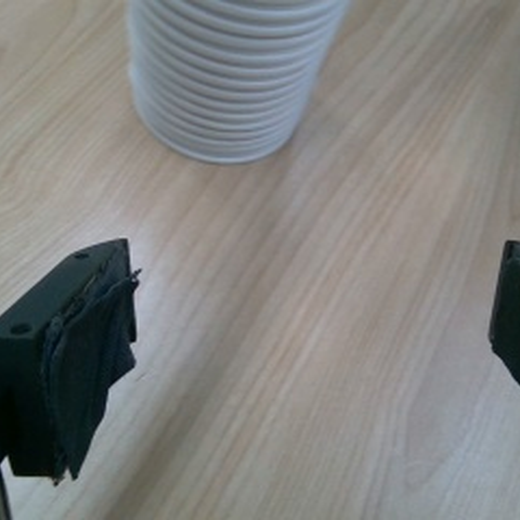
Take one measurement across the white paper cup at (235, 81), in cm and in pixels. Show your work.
Physical size ≈ 6.9 cm
Edges: (131, 81), (313, 81)
Size in pixels = 313 - 131 = 182 px
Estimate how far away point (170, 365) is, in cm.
15.5
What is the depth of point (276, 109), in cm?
17.0
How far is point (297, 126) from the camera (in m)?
0.206
